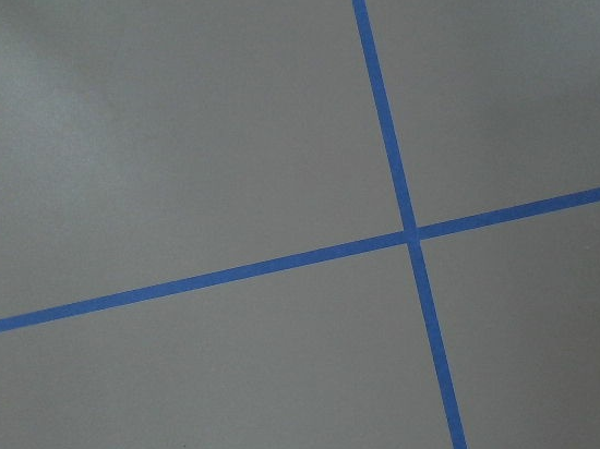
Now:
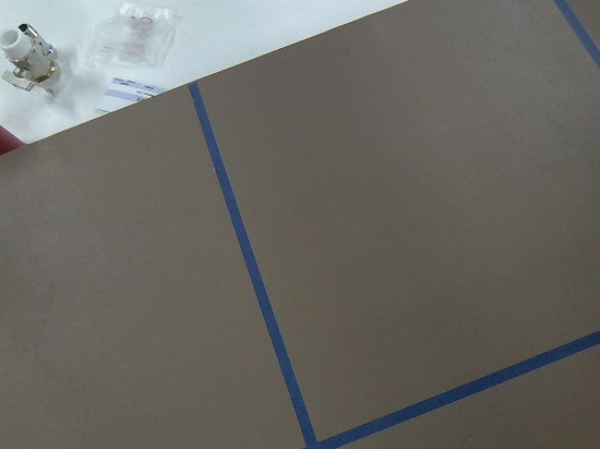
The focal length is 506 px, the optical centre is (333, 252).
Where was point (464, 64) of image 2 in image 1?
out of view
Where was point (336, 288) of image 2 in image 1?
[461, 62]
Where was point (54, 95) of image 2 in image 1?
out of view
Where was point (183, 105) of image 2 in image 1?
out of view
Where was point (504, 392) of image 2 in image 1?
out of view
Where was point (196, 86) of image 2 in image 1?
out of view
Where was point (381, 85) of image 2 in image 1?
out of view
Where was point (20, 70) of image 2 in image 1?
out of view
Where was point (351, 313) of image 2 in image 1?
[475, 94]
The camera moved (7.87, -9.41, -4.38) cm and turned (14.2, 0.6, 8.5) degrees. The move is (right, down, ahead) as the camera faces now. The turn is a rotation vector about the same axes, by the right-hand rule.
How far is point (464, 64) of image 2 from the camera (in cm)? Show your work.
Same point in image 1: out of view, so can't triangulate
Depth ≈ 52.9 cm
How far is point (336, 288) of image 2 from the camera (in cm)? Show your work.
Same point in image 1: (461, 62)
Lens distortion: small
Corrected for the turn = (461, 62) rotated by (-14.2, -0.6, -8.5) degrees = (429, 180)
Disparity in y = 180 - 288 = -108 px
Pixels from centre = 180 - 252 = -72 px
Depth = (focal length * move down - pixels from centre * move ahead) / disparity = (506 * (-9.41) - (-72) * (-4.38)) / (-108) = (-4761.46 - 315.36) / (-108) = -5076.82 / (-108) = 47.0 cm
